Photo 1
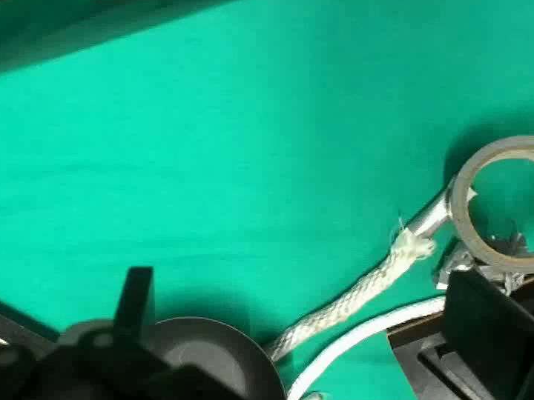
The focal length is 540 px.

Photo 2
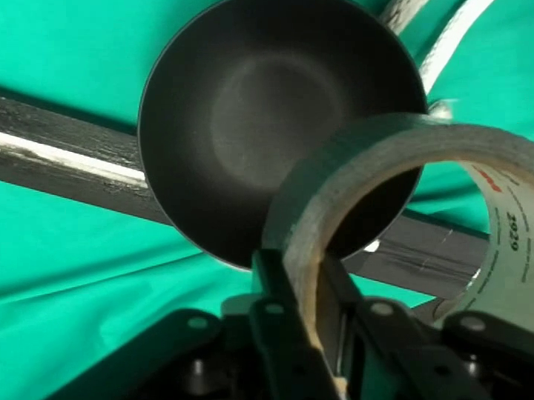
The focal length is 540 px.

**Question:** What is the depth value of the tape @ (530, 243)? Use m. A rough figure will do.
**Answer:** 0.19 m

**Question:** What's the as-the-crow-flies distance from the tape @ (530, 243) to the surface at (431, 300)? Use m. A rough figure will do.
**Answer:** 0.32 m

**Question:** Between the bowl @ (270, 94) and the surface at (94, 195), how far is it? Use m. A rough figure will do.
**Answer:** 0.15 m

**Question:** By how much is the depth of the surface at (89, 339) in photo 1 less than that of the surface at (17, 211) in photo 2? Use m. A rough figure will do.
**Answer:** 0.30 m

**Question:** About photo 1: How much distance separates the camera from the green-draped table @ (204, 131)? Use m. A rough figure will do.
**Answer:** 0.45 m

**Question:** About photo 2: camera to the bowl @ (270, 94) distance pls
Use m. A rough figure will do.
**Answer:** 0.37 m

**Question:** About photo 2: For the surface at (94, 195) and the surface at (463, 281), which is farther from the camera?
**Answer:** the surface at (463, 281)

